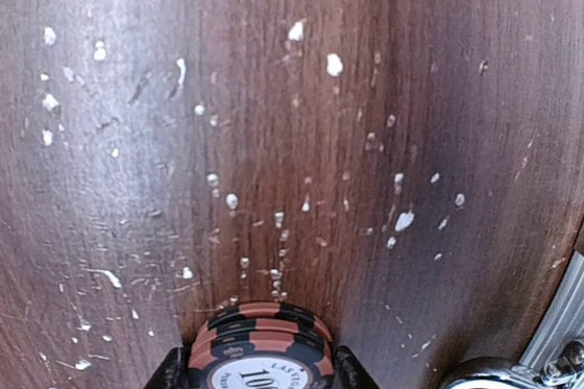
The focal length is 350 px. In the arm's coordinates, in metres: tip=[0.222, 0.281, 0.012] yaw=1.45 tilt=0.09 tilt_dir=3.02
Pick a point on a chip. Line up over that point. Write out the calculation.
Chip: pixel (253, 370)
Where the gripper would land: (261, 364)
Offset right in the image ≈ -0.003 m
Offset up in the image ≈ 0.013 m
Image right, in the arm's axes = (cos(yaw), sin(yaw)) = (cos(1.45), sin(1.45)) = (0.121, 0.993)
Image up, in the arm's axes = (-sin(yaw), cos(yaw)) = (-0.993, 0.121)
Move = offset right × image right + offset up × image up = -0.003 × (0.121, 0.993) + 0.013 × (-0.993, 0.121) = (-0.013, -0.001) m
Goal = tip + move = (0.222, 0.281) + (-0.013, -0.001) = (0.209, 0.280) m
Length of the move = √((-0.013)² + (-0.001)²) = 0.013 m
Lined up before the move (within 0.02 m)? 0.013 < 0.02, so yes
